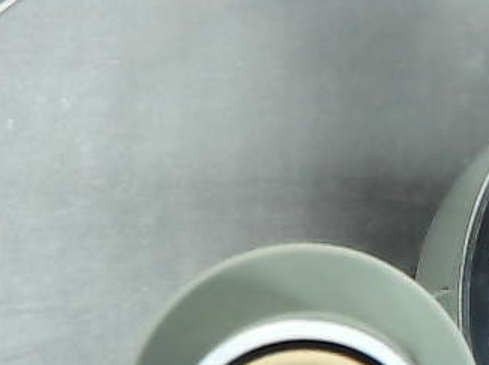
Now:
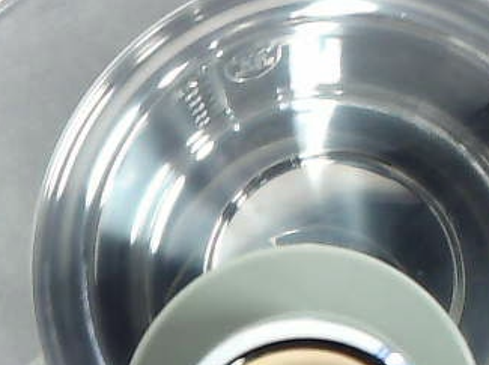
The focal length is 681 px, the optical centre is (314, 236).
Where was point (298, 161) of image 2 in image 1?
out of view
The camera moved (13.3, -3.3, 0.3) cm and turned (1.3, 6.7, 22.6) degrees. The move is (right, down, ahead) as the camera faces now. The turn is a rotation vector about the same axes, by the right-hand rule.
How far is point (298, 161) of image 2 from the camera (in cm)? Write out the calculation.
Match in image 1: out of view, so can't triangulate
Depth ≈ 37.5 cm
